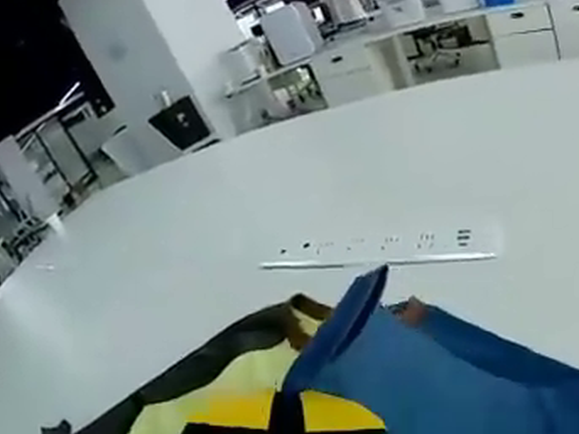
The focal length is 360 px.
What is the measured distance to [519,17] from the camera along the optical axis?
1.425 metres

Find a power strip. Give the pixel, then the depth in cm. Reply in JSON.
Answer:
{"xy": [382, 245], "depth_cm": 40.1}

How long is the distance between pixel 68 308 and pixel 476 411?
0.779 metres

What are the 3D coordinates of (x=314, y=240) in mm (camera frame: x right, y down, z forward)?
(34, 31, 469)

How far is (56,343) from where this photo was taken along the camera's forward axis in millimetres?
550

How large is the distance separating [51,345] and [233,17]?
126.70 inches

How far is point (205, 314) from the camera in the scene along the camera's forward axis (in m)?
0.439

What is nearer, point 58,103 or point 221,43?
point 221,43

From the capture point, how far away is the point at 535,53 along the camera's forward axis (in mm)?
1488

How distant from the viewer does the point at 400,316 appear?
0.294 metres

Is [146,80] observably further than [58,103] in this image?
No

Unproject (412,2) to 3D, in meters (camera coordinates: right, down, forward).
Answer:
(0.722, -1.251, 1.718)

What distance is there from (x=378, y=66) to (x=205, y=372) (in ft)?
7.392

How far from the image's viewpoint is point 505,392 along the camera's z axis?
0.187 metres

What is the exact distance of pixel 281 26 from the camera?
82.85 inches

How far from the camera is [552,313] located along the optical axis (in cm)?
22.6

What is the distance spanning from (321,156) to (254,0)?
604.3cm

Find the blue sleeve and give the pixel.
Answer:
(449,399)

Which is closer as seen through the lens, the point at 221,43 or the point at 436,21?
the point at 436,21

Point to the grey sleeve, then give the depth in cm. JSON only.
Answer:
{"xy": [154, 390], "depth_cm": 32.6}
